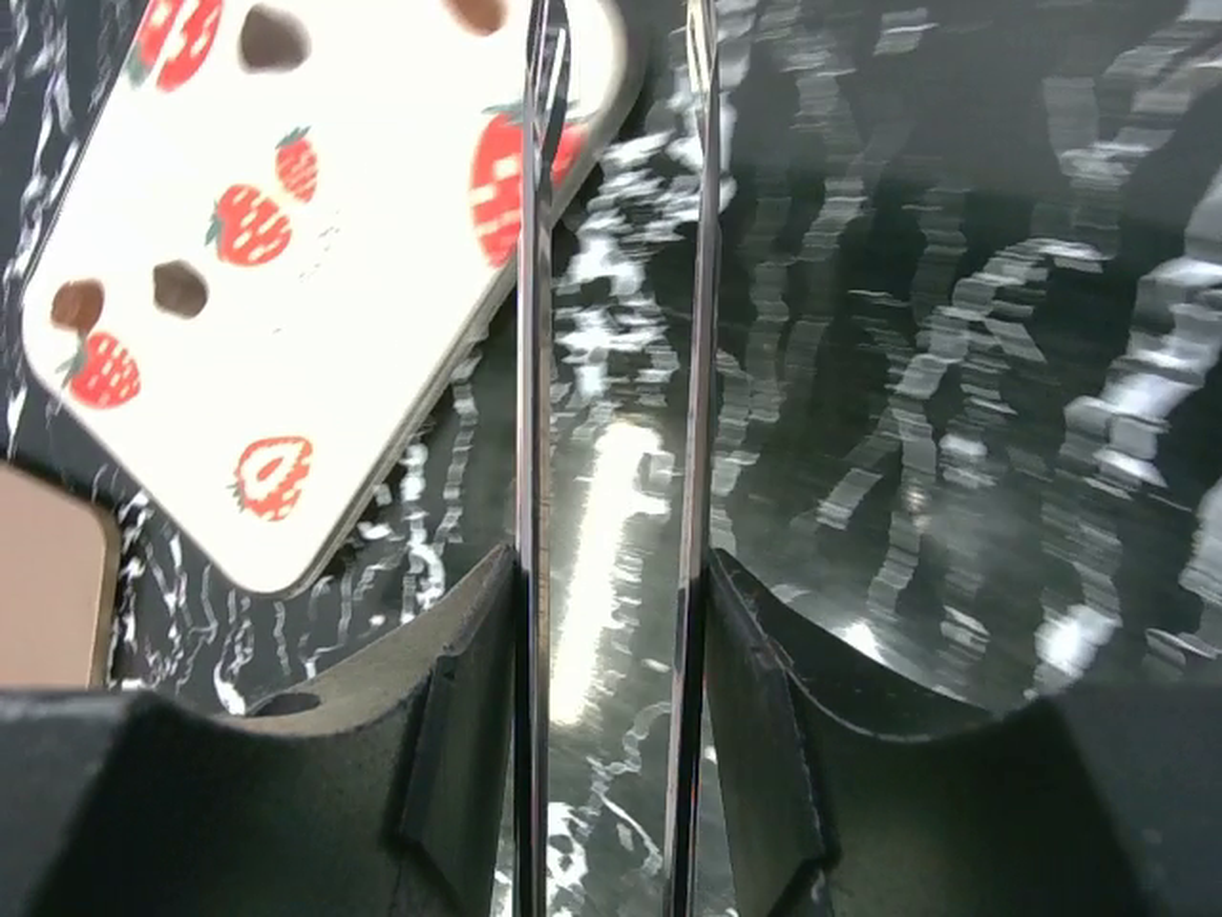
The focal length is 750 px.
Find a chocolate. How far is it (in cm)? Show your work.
Location: (79, 300)
Edges: (54, 297), (101, 311)
Size in pixels = sqrt((101 - 54)^2 + (311 - 297)^2) = 49 px
Physical size ≈ 3.0 cm
Depth = focal length * physical size / size in pixels = 750 * 3.0 / 49 = 45.9 cm
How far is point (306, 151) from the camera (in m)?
0.381
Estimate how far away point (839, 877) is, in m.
0.064
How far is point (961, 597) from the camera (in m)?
0.299
